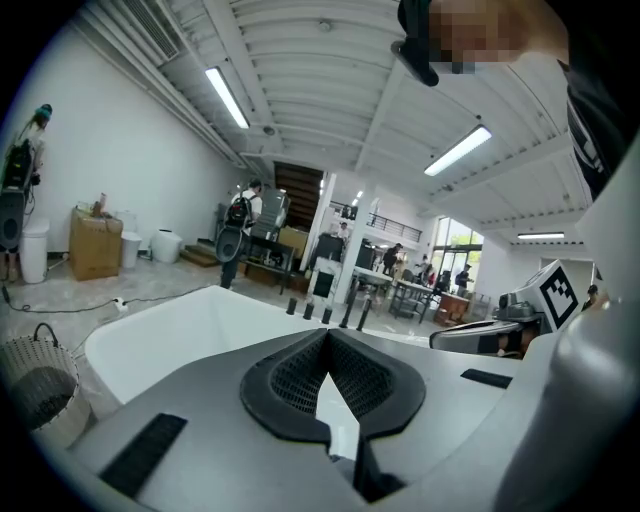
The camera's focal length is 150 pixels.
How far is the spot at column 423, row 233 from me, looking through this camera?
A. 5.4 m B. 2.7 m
A
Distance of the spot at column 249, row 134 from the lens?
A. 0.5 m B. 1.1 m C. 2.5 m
C
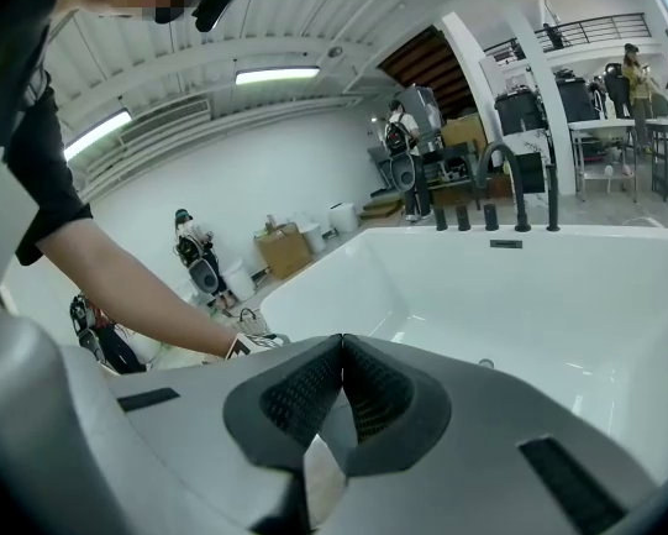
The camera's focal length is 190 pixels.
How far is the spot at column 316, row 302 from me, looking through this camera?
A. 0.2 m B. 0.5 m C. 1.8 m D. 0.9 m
D
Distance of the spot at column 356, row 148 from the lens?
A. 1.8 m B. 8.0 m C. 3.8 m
C
